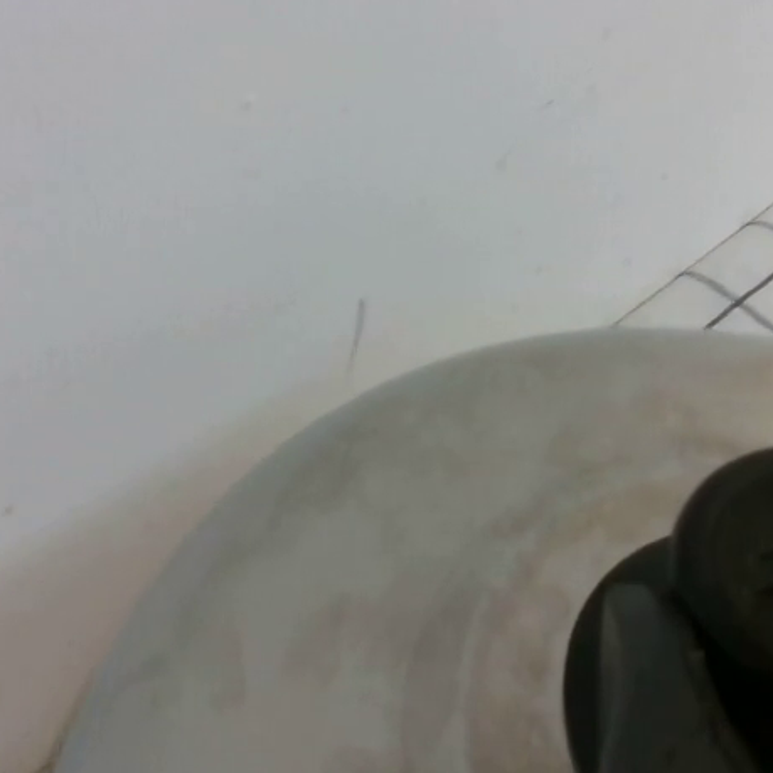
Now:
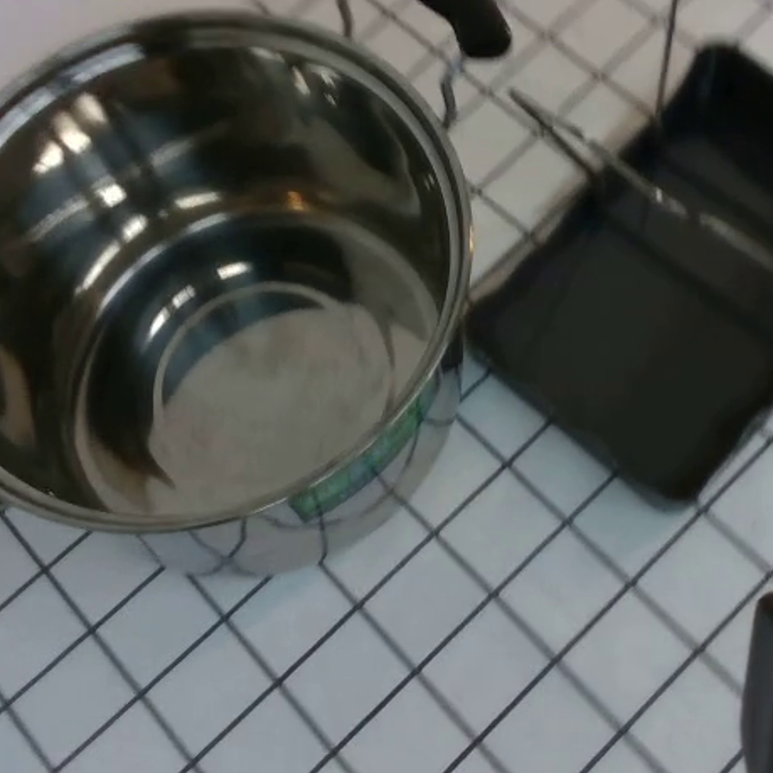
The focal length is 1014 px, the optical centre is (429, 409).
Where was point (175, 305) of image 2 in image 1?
out of view
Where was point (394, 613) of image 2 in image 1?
out of view
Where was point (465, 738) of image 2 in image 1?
out of view
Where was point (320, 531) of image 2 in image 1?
out of view
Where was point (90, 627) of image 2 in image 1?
out of view
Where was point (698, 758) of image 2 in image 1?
out of view
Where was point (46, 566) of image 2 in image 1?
out of view
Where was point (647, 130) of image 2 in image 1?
out of view
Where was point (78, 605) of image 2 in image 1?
out of view
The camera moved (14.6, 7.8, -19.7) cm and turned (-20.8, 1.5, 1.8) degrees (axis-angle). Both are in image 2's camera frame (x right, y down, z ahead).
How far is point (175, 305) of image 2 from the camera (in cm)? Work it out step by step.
In image 1: out of view, so can't triangulate
Estimated depth: about 54.9 cm
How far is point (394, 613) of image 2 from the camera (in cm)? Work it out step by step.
In image 1: out of view, so can't triangulate
Estimated depth: about 47.9 cm
